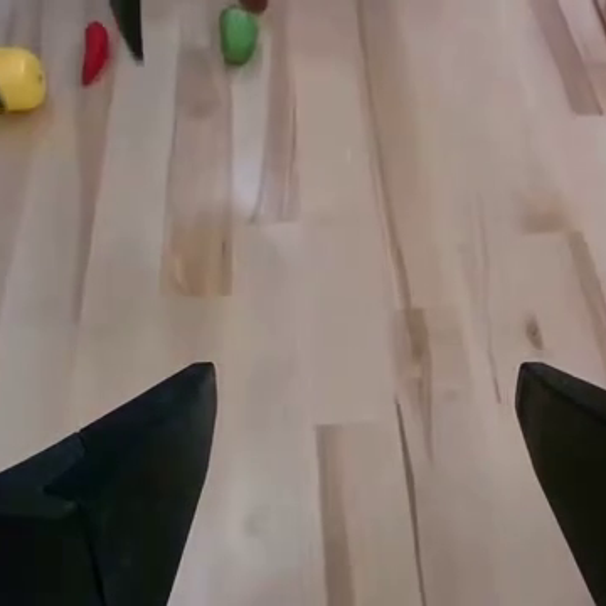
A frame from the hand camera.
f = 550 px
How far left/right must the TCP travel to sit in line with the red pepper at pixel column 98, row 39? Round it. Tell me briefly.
Something like 18 cm left.
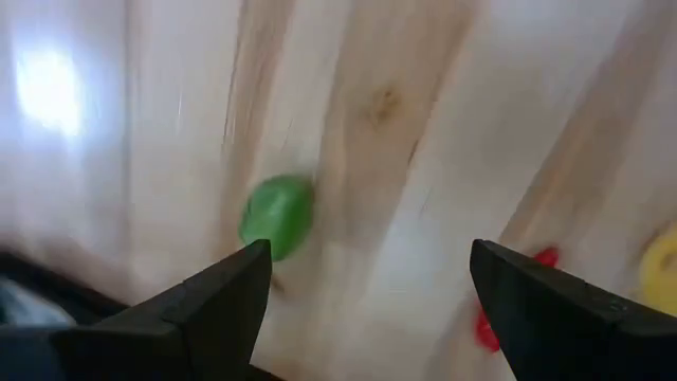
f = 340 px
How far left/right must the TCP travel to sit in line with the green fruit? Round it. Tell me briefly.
Something like 4 cm left.
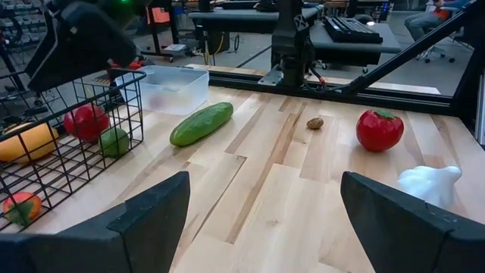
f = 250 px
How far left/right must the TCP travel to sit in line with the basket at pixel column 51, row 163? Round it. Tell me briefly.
Something like 32 cm left.
